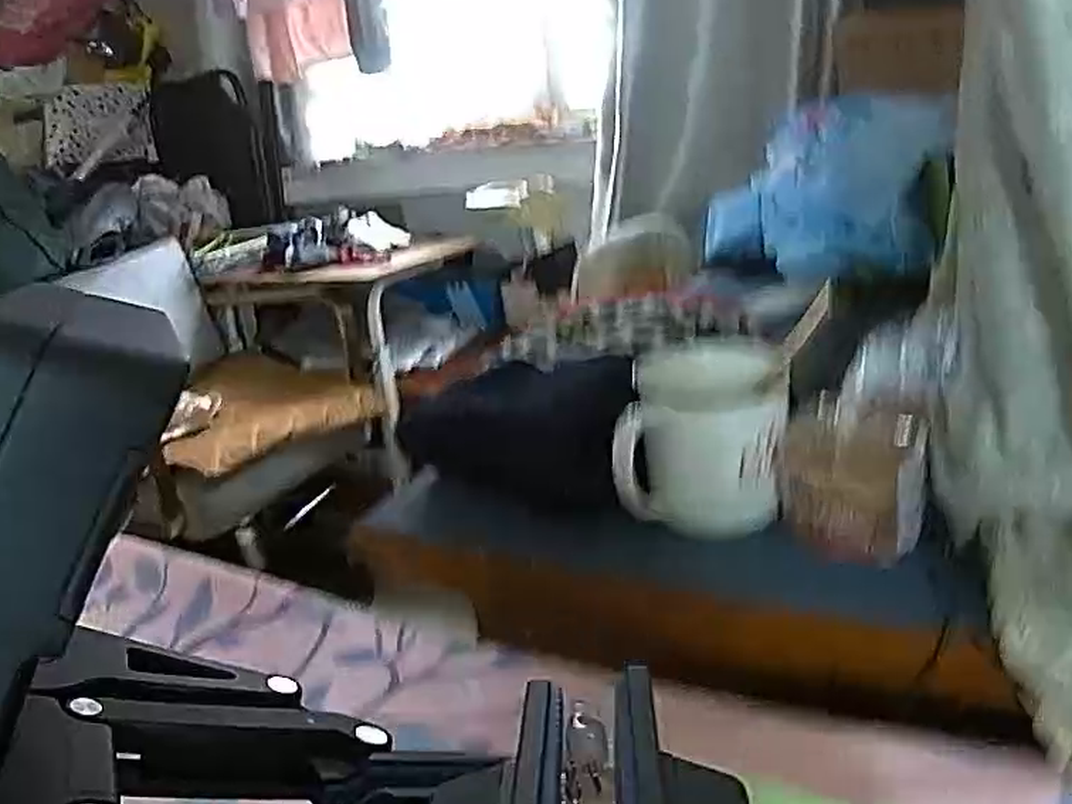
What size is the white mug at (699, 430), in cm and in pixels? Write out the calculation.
Real span ≈ 11.8 cm
Opposite edges: (690, 535), (708, 340)
Span in pixels = √((708 − 690)² + (535 − 340)²) = 196 px
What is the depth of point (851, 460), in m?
0.437
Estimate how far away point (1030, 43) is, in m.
0.282
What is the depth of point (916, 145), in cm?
87.5
